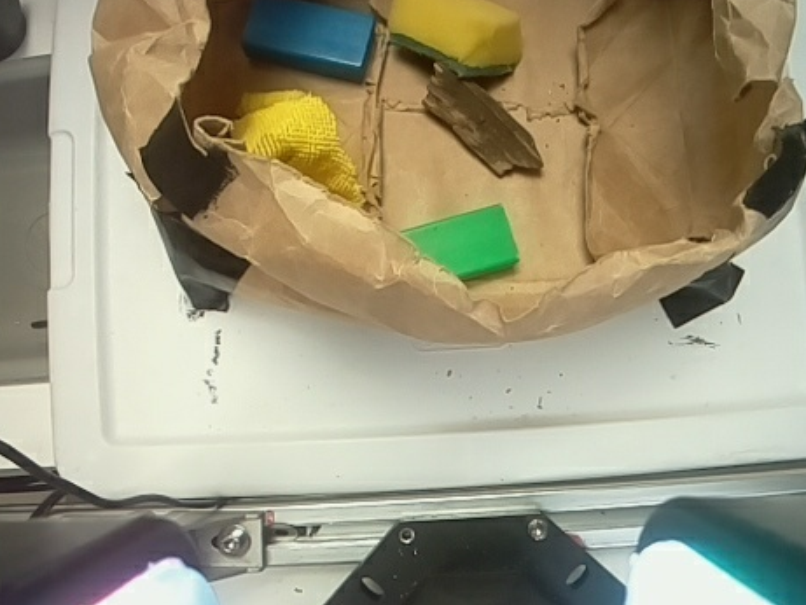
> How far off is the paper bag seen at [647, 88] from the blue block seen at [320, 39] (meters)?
About 0.163 meters.
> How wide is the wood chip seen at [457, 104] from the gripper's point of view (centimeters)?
About 2.3 centimeters.
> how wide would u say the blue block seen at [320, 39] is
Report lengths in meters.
About 0.033 meters.
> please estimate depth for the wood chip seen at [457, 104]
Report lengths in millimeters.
About 275 millimeters.
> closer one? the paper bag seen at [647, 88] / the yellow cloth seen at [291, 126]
The yellow cloth.
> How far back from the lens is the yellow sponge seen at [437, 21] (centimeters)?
About 26.0 centimeters.
